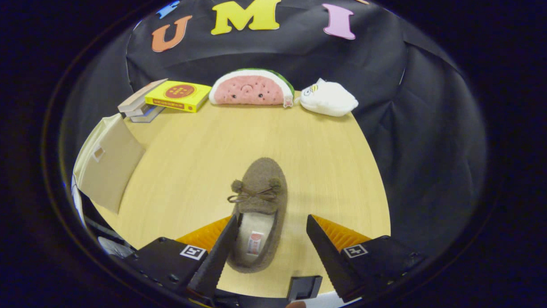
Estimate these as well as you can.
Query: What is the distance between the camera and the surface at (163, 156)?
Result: 312 millimetres
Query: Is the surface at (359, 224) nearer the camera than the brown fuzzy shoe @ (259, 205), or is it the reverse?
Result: The brown fuzzy shoe @ (259, 205)
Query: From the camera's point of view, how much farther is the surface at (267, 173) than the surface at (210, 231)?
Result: 130 millimetres
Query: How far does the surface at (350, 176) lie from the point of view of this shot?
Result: 312 millimetres
